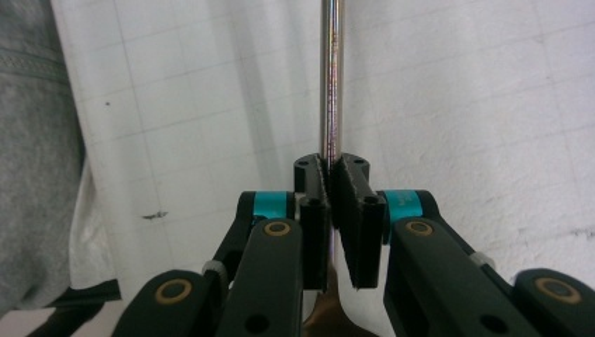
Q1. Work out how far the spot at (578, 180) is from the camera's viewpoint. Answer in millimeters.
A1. 115 mm.

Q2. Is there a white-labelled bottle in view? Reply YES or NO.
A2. NO.

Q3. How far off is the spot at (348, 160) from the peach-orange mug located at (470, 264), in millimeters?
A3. I can't see the peach-orange mug here.

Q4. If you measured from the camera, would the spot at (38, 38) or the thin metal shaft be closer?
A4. The thin metal shaft.

